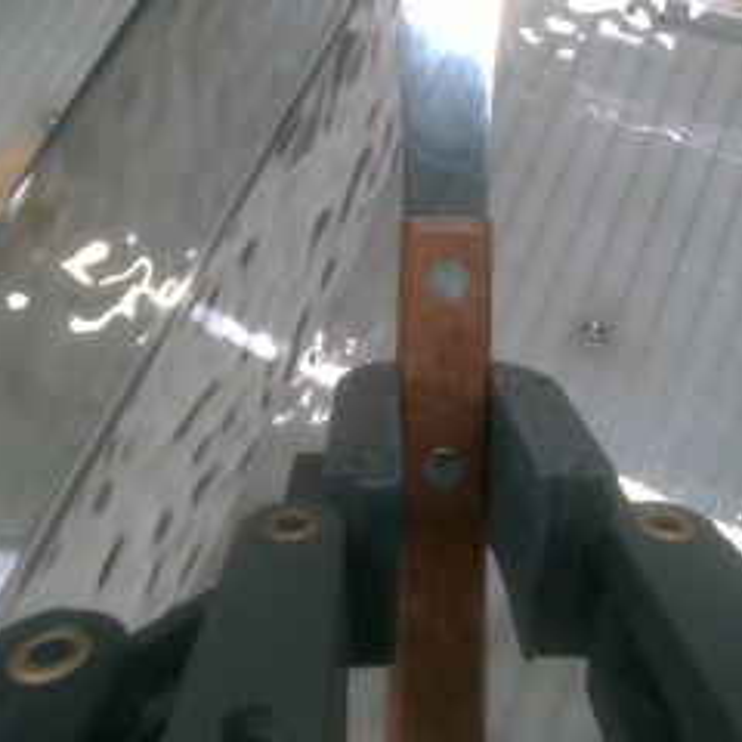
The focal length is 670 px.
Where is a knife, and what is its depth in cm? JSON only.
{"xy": [443, 384], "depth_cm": 8.5}
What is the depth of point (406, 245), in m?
0.085
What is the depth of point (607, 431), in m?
0.185
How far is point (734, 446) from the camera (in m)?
0.180
